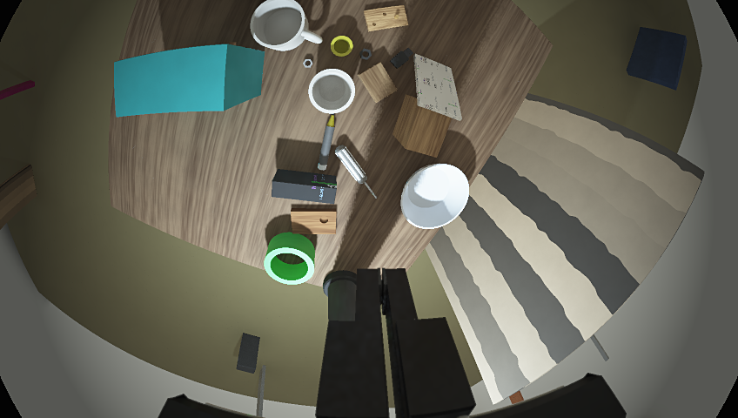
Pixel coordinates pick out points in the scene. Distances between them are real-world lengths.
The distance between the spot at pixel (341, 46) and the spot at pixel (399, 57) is 0.089 m.
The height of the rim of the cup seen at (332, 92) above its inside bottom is 0.049 m.
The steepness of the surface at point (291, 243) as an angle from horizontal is 90°.
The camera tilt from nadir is 32°.
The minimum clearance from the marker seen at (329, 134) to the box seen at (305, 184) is 0.012 m.
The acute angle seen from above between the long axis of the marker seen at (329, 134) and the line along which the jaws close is 76°.
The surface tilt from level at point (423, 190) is 0°.
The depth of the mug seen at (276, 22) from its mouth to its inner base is 0.056 m.
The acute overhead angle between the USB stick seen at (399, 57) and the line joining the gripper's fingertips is 43°.
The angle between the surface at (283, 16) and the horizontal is 0°.
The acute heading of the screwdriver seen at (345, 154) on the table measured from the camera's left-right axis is 57°.
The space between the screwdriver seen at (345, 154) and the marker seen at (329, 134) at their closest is 0.009 m.
